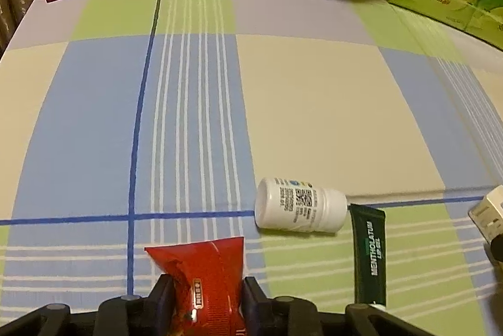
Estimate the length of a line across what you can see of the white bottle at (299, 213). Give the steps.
Real size ≈ 2.6 cm
Edges: (298, 231), (303, 182)
Apparent size = √((303 - 298)² + (231 - 182)²) = 49 px
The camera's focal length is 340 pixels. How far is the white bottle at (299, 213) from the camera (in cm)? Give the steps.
Depth = focal length × real size / apparent size = 340 × 2.6 / 49 = 18.0 cm
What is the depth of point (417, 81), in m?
0.264
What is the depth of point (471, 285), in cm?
17.2
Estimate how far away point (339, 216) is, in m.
0.174
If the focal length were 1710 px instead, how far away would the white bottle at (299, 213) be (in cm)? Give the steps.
Depth = focal length × real size / apparent size = 1710 × 2.6 / 49 = 90.7 cm
